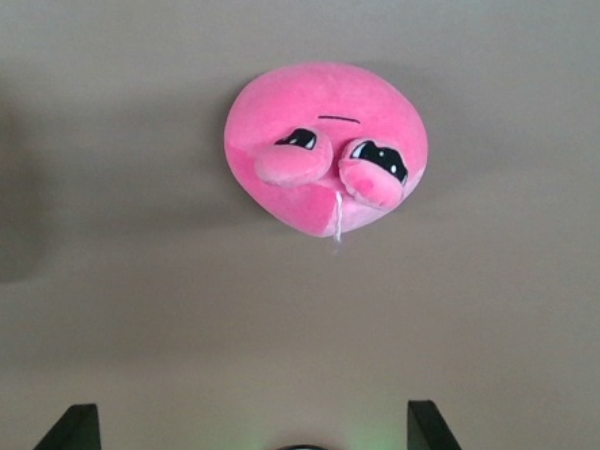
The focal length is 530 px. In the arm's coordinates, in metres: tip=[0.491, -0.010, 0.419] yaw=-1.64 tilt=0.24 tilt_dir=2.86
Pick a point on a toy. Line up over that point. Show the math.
Toy: at (326, 152)
Spot straight below the gripper: (286, 190)
Gap right in the picture ≈ 0.029 m
Gap up in the picture ≈ 0.026 m
Picture right, in the arm's axes = (cos(yaw), sin(yaw)) = (cos(-1.64), sin(-1.64)) = (-0.069, -0.998)
Picture up, in the arm's axes = (-sin(yaw), cos(yaw)) = (0.998, -0.069)
Move = gap right * picture right + gap up * picture up = 0.029 * (-0.069, -0.998) + 0.026 * (0.998, -0.069) = (0.024, -0.031) m
Target = tip + move = (0.491, -0.010) + (0.024, -0.031) = (0.515, -0.041) m
Distance to move = sqrt(0.024^2 + (-0.031)^2) = 0.039 m
Lined up already (within 0.02 m)? 0.039 >= 0.02, so no
